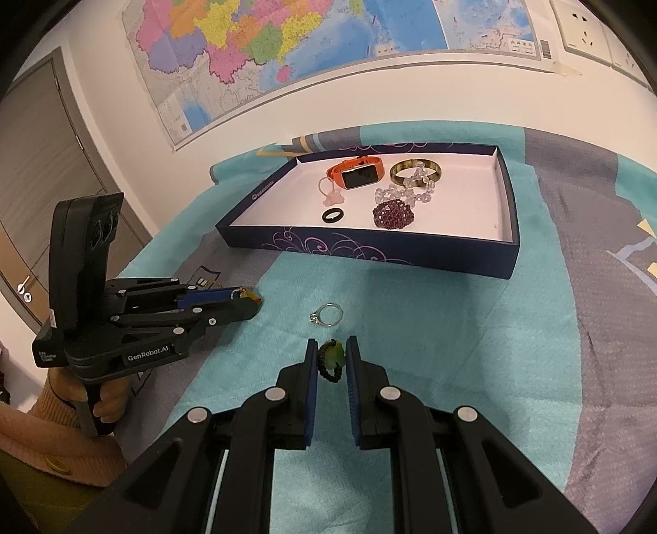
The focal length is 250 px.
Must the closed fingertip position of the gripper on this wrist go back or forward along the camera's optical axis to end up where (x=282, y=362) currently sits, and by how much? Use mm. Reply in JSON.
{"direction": "forward", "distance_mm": 29}

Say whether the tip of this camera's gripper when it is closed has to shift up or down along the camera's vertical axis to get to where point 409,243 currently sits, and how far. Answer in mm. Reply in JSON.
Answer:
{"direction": "up", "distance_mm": 64}

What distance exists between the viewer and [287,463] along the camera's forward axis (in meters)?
0.110

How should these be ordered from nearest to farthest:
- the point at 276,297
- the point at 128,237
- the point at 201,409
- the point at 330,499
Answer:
the point at 201,409 → the point at 330,499 → the point at 276,297 → the point at 128,237

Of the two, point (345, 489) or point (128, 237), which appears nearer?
point (345, 489)

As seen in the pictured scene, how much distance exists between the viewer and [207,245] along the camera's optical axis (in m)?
0.315

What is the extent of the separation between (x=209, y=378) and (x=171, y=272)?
21.5 cm

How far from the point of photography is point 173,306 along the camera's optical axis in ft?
0.596

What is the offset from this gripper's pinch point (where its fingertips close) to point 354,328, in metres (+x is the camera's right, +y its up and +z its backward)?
(0.015, 0.008, -0.029)

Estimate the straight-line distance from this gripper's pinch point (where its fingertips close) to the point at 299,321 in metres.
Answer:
0.054

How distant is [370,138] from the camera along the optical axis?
1.130ft

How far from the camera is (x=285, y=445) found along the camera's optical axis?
67mm

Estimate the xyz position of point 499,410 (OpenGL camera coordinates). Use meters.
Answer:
(0.085, -0.064, -0.094)

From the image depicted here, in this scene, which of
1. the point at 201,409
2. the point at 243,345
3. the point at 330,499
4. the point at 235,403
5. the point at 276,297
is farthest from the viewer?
the point at 276,297

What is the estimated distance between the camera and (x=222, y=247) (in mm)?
296

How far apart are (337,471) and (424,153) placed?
1.077ft

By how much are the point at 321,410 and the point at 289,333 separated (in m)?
0.062

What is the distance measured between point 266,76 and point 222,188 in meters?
0.265

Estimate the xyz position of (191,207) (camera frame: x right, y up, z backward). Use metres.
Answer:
(-0.314, 0.174, -0.489)

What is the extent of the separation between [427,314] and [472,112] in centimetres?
31.5

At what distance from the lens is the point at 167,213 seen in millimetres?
981

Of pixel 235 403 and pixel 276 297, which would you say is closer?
pixel 235 403

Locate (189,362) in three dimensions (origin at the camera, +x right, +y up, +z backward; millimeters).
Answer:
(-118, -66, -182)

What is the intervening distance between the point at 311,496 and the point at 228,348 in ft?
0.408

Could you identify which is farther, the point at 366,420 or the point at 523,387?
the point at 523,387

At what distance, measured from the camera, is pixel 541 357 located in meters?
0.100

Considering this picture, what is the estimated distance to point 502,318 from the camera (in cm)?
12.6
